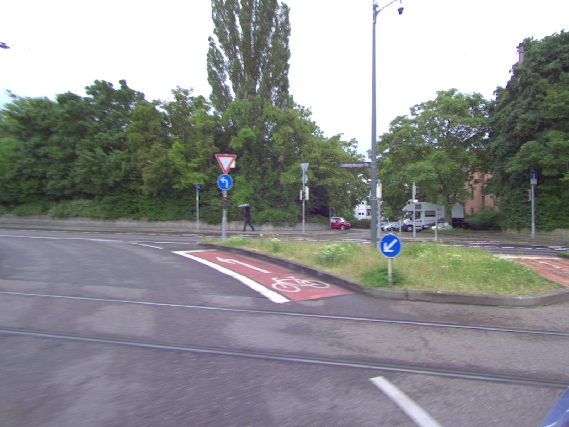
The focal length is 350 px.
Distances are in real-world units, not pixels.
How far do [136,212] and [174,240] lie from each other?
39.6 ft

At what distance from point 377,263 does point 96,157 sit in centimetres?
2339

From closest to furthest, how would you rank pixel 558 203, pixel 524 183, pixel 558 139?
pixel 558 139 → pixel 558 203 → pixel 524 183

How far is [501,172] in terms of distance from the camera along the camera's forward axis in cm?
2283

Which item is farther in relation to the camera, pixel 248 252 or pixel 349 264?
pixel 248 252

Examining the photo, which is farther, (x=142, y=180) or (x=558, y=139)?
(x=142, y=180)

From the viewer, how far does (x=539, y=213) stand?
21334 mm

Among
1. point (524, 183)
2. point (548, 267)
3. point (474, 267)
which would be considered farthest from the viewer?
point (524, 183)

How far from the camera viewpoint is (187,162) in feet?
77.6

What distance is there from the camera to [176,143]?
896 inches

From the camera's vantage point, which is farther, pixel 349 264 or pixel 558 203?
pixel 558 203

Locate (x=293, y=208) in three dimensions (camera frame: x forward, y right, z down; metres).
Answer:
(25.43, 0.70, -0.36)

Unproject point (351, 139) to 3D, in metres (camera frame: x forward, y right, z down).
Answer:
(49.07, 9.34, -9.97)

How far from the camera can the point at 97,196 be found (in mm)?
25932

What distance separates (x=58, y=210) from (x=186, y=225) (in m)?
9.76

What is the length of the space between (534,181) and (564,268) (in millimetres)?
13967

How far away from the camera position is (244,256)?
9919mm

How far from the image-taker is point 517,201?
893 inches

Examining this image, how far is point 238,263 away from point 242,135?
656 inches

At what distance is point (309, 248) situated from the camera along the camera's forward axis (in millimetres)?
10333

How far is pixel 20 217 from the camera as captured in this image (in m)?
27.1

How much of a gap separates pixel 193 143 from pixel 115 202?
7.02m

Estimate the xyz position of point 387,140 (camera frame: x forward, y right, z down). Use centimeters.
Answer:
(3098, 913, -624)
